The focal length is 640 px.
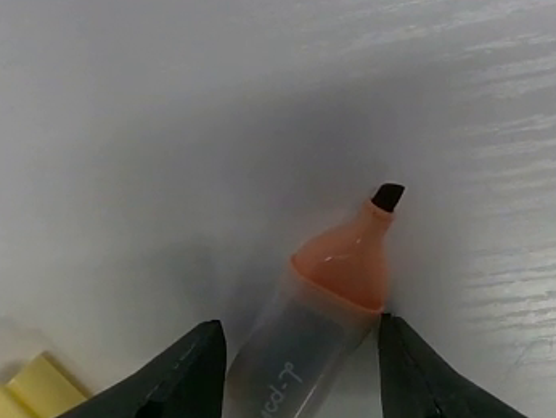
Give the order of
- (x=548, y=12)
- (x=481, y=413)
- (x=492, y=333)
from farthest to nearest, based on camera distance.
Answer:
(x=492, y=333), (x=548, y=12), (x=481, y=413)

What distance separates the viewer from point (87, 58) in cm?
14.2

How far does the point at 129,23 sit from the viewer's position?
0.454 ft

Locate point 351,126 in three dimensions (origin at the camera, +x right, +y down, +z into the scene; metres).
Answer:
(0.016, -0.018, 0.138)

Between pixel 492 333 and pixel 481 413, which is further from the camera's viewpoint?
pixel 492 333

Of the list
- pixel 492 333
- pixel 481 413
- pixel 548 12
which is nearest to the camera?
pixel 481 413

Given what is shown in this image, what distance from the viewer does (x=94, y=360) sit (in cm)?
16.3

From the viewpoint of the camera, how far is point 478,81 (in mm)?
131

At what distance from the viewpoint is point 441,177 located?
138 mm

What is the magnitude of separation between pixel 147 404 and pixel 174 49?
0.08 meters

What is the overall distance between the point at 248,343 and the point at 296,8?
0.08 m

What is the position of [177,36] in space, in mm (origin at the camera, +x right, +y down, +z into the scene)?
(-21, -36, 138)

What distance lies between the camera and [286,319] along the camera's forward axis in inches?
5.77

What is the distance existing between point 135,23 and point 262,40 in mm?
27

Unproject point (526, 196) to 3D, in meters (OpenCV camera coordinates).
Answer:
(0.054, -0.003, 0.136)

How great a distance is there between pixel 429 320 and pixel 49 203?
93 mm

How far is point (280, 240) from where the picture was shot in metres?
0.15

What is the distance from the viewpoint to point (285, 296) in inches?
5.82

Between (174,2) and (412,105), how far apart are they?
5.4 cm

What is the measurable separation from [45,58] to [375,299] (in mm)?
90

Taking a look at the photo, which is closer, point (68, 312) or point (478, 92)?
point (478, 92)

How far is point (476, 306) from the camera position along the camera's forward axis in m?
0.14
